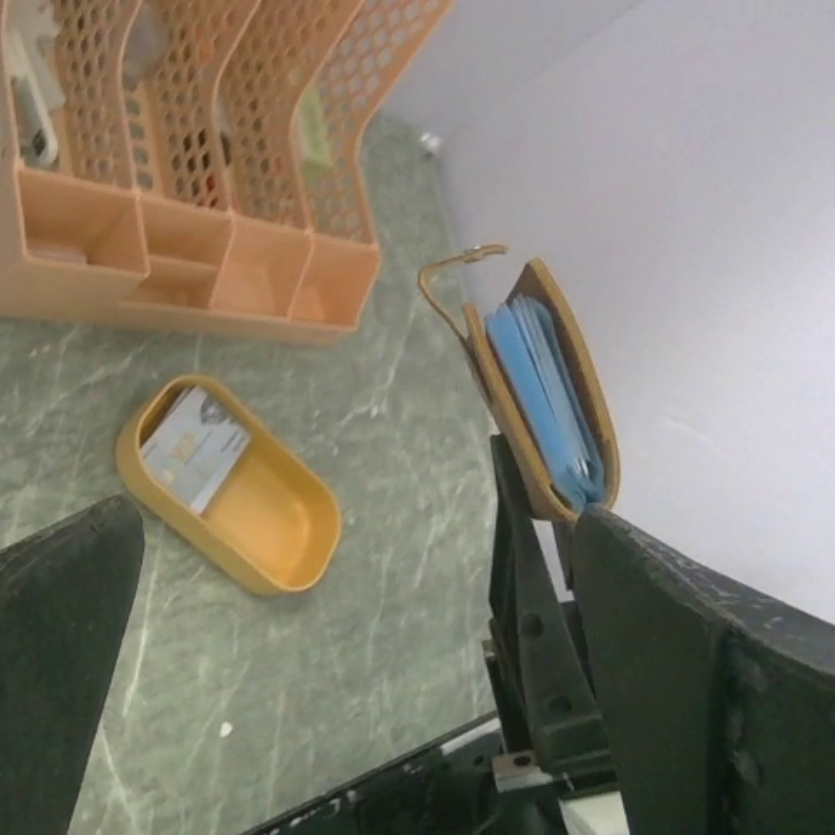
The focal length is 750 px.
**Question:** Estimate how far the card holder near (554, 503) sits to the left or right of the gripper tips. A rough figure will do. Tell me briefly.
**Answer:** 5cm to the right or so.

**Question:** how far forward must the claw go to be level with the card holder
A rough figure will do. Tell me briefly.
**Answer:** Approximately 4cm.

